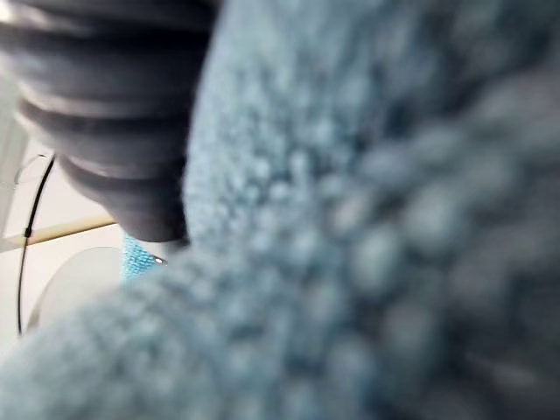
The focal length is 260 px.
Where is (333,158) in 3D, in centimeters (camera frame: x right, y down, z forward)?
(1.5, -1.5, 6.3)

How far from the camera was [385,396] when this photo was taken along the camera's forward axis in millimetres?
48

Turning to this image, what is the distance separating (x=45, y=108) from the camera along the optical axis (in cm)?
7.6

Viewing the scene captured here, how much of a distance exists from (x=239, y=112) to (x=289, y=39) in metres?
0.022

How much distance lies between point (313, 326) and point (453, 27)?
6.4cm

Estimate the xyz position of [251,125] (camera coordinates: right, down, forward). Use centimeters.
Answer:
(-0.6, -2.6, 7.3)

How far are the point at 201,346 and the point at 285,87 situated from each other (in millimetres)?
60

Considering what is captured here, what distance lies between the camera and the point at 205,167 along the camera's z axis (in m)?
0.062

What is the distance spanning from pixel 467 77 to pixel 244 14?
2.03 inches

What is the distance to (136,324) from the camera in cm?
5.1

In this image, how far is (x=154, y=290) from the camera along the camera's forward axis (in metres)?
0.054

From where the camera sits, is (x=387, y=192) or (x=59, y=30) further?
(x=59, y=30)

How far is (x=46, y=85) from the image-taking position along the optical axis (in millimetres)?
68

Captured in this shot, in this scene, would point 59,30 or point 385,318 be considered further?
point 59,30

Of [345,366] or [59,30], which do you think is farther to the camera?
[59,30]

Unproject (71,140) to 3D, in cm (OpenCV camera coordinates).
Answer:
(-6.0, -2.4, 7.8)

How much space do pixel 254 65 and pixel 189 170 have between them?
0.104 ft

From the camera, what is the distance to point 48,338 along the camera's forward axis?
62 mm

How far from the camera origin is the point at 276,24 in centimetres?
6.0

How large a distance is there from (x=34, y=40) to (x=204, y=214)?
0.299 ft

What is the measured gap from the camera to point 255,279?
0.061 metres
